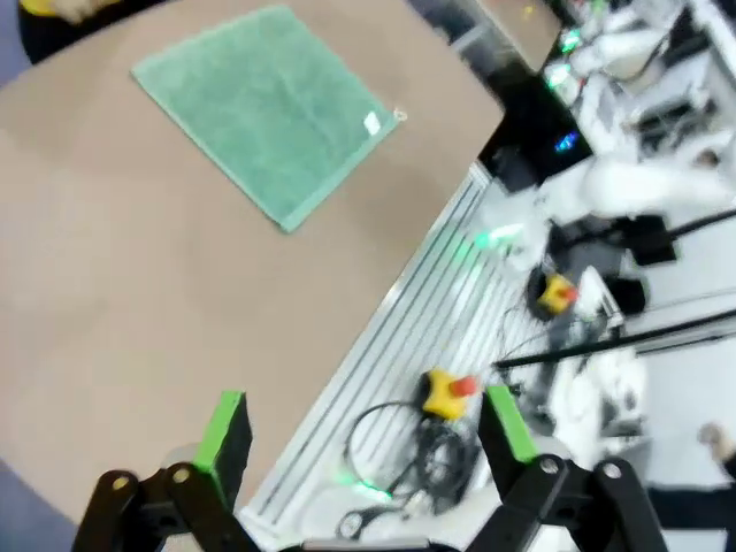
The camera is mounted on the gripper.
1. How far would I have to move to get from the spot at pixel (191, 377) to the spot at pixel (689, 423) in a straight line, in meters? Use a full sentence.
From the spot at pixel (191, 377) to the spot at pixel (689, 423) it is 2.888 meters.
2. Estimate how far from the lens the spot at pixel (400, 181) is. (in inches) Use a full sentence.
From the viewpoint of this photo, the spot at pixel (400, 181) is 27.6 inches away.
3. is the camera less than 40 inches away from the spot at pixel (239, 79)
yep
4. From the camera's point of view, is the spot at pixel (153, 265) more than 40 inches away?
nope
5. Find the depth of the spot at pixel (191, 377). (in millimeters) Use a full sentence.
In camera coordinates, the spot at pixel (191, 377) has a depth of 434 millimeters.
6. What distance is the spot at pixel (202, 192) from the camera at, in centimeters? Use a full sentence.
The camera is separated from the spot at pixel (202, 192) by 49.3 centimeters.
